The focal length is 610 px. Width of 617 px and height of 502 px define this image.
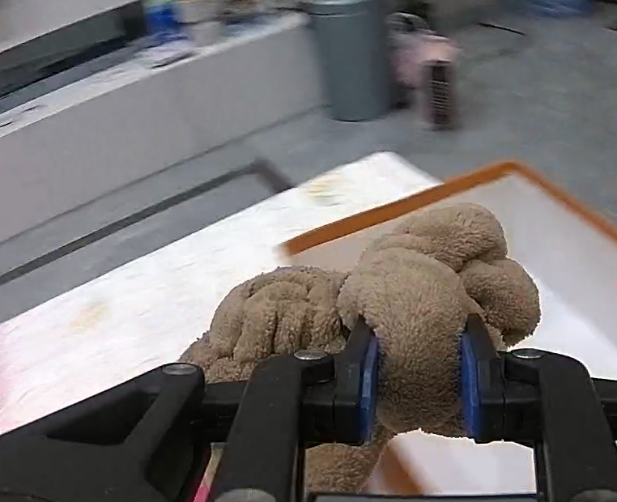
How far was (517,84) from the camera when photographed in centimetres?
180.2

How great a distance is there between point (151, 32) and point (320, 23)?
0.592 m

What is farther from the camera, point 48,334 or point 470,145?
point 470,145

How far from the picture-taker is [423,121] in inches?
67.77

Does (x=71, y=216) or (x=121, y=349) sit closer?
(x=121, y=349)

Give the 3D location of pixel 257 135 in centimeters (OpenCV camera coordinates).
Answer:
(-16.4, -35.9, 188.3)

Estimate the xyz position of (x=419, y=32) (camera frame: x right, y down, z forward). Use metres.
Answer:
(0.340, -0.695, 1.816)

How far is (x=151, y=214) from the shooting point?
163.0 cm

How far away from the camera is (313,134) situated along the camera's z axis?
180.6 cm

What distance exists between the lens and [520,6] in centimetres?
236.1

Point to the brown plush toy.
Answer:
(414, 282)

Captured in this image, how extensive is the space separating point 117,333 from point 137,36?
1.522m

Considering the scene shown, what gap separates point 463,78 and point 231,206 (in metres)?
0.920

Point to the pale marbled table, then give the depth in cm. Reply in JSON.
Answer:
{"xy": [99, 316], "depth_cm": 61.6}

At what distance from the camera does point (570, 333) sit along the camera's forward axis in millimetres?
445

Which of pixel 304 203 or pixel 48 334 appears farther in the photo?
pixel 304 203

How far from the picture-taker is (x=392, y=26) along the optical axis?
171.8 cm

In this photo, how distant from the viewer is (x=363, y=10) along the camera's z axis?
1.607 metres

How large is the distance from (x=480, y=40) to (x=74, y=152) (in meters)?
1.536
